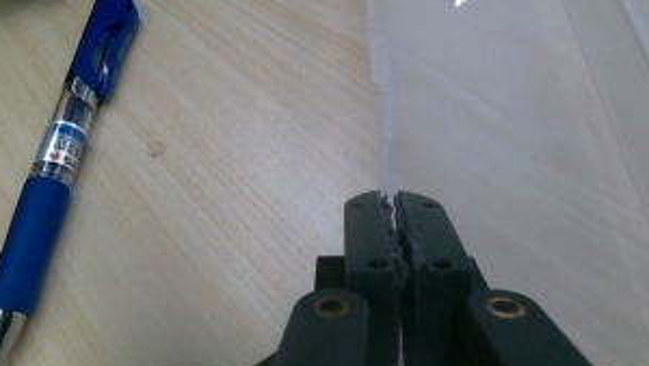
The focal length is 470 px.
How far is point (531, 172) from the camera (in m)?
0.131
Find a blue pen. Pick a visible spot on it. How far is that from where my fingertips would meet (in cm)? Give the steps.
Where the fingertips would meet: at (384, 230), depth: about 11.2 cm
Blue pen: at (16, 282), depth: about 12.0 cm
Ahead = object depth - fingertip depth = 12.0 - 11.2 = 0.8 cm
Right of the fingertips: about -9.4 cm
Down from the fingertips: about 1.4 cm
Distance = sqrt(ahead^2 + right^2 + down^2) = sqrt(0.8^2 + (-9.4)^2 + 1.4^2) = 9.5 cm
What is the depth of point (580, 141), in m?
0.134
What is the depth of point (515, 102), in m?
0.143
